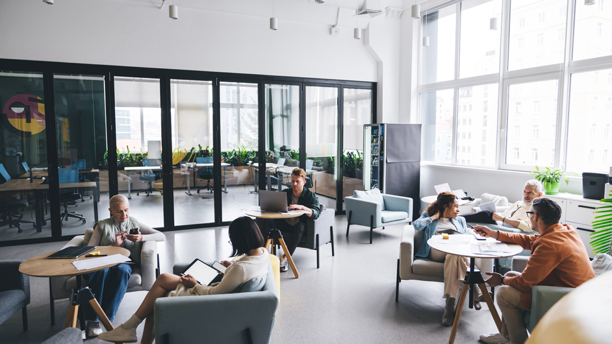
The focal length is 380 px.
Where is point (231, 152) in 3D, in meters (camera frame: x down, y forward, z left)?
(-0.36, 7.17, 1.39)

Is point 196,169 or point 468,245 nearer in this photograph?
point 468,245

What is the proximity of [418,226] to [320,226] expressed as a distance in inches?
55.9

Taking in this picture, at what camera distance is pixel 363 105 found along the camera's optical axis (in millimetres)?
8266

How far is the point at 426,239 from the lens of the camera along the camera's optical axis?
155 inches

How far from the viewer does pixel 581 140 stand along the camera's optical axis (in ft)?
18.7

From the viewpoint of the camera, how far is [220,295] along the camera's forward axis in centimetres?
243

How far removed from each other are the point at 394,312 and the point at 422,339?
1.64ft

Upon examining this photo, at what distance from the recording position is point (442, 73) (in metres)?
7.88

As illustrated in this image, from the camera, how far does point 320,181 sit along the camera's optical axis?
8.17 m

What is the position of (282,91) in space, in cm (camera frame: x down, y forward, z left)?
(-159, 747, 47)

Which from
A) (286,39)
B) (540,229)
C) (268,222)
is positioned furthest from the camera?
(286,39)

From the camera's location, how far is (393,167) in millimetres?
7707

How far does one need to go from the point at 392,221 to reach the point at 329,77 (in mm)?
3208

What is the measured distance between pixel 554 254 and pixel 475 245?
751 millimetres

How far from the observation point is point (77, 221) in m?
6.27

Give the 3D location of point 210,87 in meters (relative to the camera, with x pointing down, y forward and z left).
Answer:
(-1.54, 6.89, 1.74)

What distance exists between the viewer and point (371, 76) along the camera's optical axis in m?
8.16

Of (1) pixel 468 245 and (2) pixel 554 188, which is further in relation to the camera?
(2) pixel 554 188

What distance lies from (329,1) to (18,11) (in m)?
5.00

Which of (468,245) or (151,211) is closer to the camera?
(468,245)

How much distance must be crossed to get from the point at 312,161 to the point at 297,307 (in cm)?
444

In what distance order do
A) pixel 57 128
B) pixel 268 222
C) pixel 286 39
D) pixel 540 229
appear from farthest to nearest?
1. pixel 286 39
2. pixel 57 128
3. pixel 268 222
4. pixel 540 229
